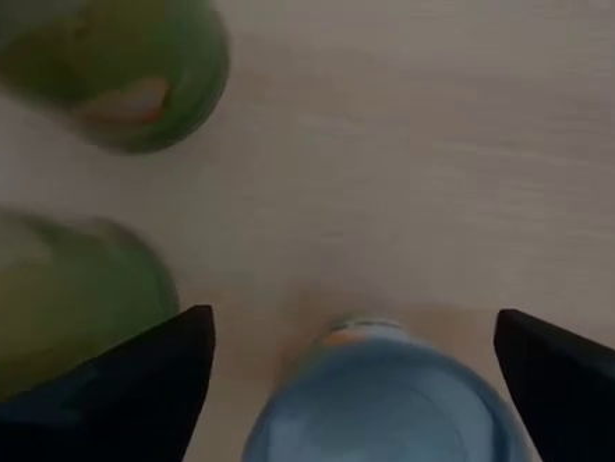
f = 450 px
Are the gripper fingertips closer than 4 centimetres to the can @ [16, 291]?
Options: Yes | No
No
